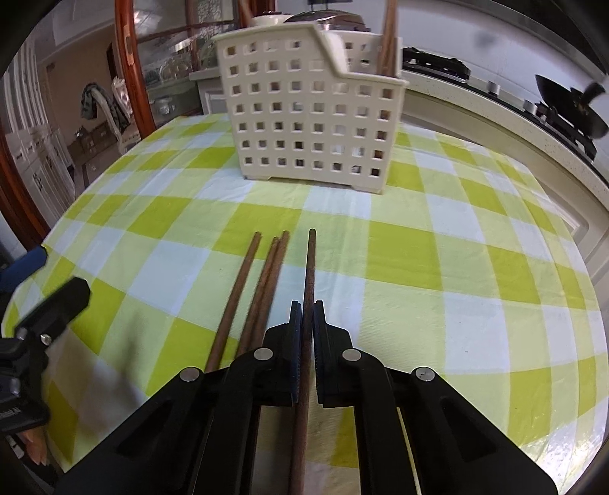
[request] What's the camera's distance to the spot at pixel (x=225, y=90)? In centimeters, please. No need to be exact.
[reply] 15 cm
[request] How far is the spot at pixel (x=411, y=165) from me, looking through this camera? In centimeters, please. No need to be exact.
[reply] 25 cm
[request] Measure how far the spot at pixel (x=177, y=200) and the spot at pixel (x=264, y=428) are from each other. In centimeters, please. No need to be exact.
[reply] 22 cm
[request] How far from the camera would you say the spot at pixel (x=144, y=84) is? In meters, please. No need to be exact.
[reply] 0.66 m
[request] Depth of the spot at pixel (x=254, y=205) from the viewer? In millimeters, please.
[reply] 200 mm
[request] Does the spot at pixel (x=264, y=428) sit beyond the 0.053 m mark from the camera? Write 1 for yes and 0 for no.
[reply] 1
